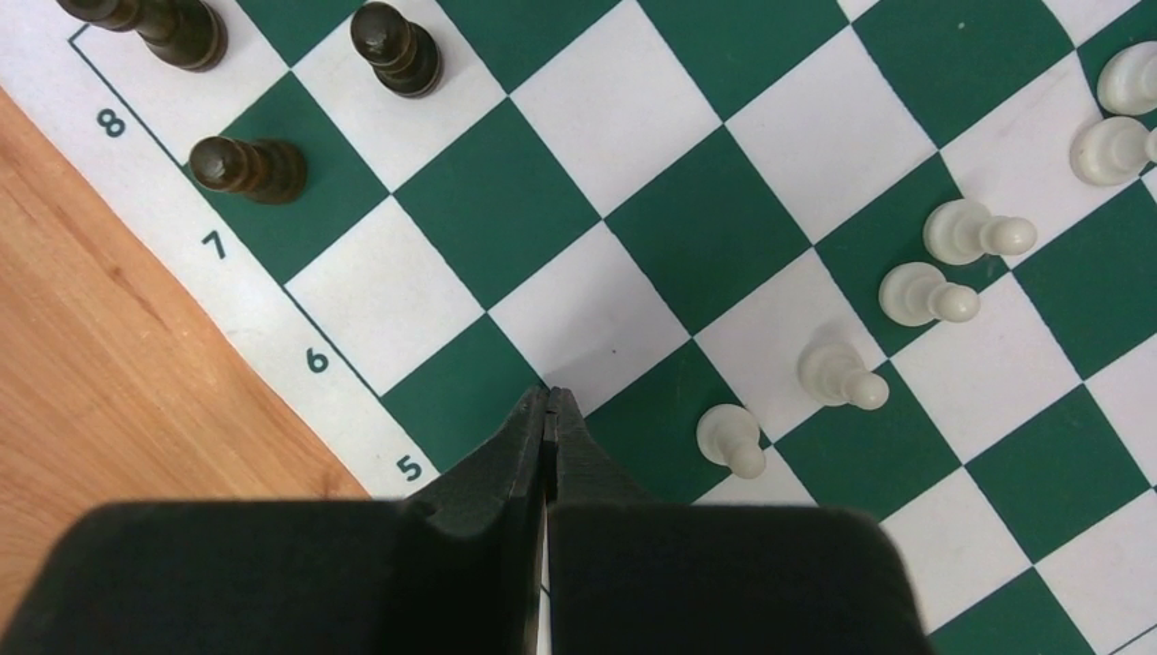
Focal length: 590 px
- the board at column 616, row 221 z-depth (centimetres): 14.4
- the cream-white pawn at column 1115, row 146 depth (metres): 0.137
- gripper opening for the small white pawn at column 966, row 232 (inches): 0.5
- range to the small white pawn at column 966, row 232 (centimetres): 13.7
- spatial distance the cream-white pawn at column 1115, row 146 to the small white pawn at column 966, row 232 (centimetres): 4.0
